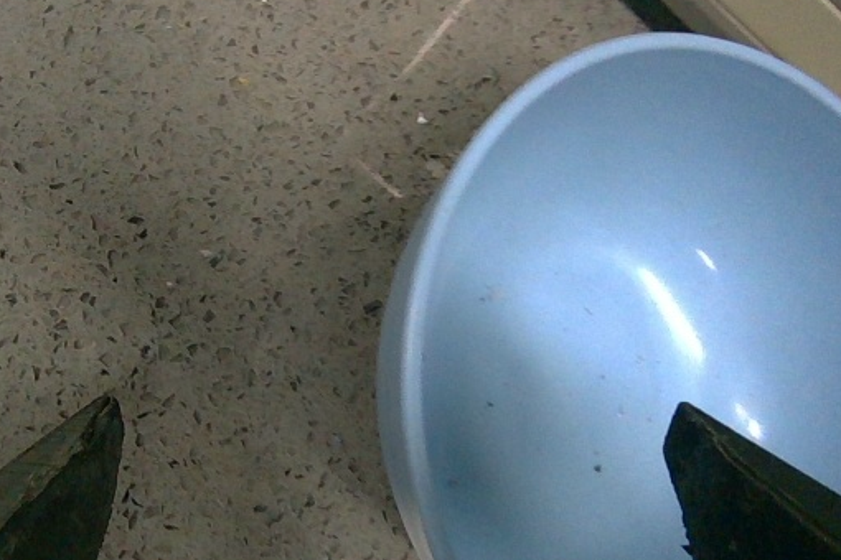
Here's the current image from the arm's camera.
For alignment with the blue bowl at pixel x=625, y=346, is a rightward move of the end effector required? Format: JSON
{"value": true}
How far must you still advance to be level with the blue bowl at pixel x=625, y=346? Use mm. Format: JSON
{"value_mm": 65}
